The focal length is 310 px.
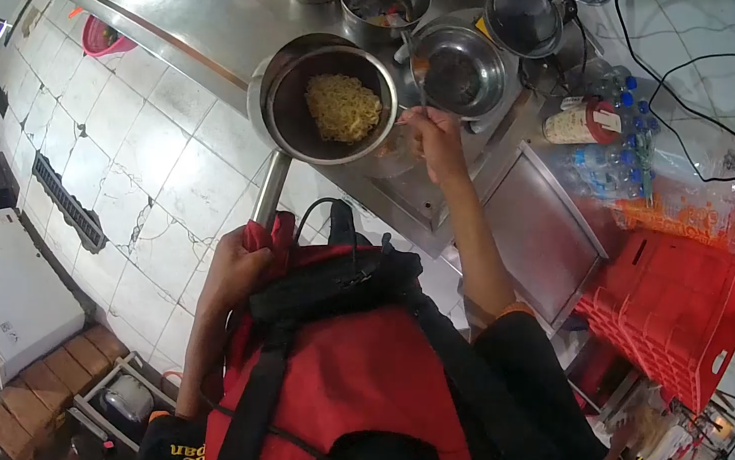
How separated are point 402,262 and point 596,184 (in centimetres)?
58.0

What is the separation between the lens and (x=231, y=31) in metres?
0.525

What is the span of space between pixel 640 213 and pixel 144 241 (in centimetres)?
207.1

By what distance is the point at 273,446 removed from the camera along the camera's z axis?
175 mm

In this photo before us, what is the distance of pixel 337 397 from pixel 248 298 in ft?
0.683

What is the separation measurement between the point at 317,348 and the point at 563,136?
24.78 inches

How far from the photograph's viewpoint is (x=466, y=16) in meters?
0.501

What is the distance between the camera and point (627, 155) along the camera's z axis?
45.7 cm

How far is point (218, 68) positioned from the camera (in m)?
0.534

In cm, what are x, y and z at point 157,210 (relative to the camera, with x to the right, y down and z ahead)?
(-109.3, -10.7, 134.4)

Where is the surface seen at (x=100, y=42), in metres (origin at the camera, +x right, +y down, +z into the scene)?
(-1.343, -0.973, 0.893)

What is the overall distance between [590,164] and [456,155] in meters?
0.451

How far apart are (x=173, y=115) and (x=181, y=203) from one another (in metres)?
0.466

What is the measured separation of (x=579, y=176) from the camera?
0.641 meters

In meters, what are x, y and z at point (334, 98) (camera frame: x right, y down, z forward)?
(-0.049, -0.199, 0.437)

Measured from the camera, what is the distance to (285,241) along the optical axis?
43.0 cm

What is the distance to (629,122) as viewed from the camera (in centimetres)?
45.6

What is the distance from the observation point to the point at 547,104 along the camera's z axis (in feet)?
1.962
